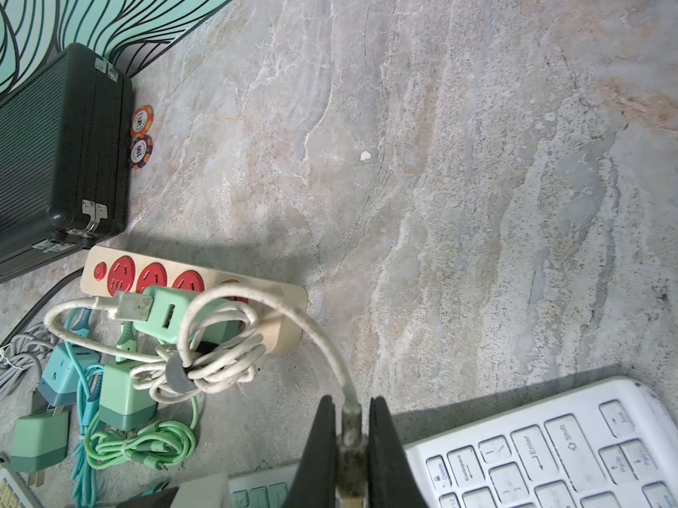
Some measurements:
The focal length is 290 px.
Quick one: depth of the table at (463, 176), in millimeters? Roughly 193 millimeters.
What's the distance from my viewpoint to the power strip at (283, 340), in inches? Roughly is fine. About 8 inches.
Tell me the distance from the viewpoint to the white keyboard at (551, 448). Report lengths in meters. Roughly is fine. Roughly 0.14 meters.
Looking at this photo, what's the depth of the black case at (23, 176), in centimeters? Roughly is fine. The depth is 32 centimeters.
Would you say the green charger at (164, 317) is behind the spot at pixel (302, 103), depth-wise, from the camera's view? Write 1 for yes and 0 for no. 0
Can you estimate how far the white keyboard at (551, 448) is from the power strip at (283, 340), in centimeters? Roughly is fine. About 16 centimeters.
